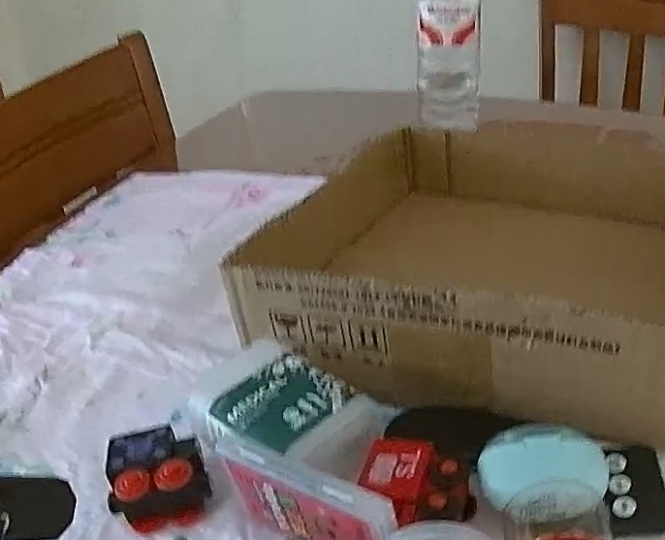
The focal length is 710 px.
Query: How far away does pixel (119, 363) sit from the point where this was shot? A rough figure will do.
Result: 18 inches
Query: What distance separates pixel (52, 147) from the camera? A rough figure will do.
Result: 31 inches
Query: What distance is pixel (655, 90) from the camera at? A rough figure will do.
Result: 51 inches
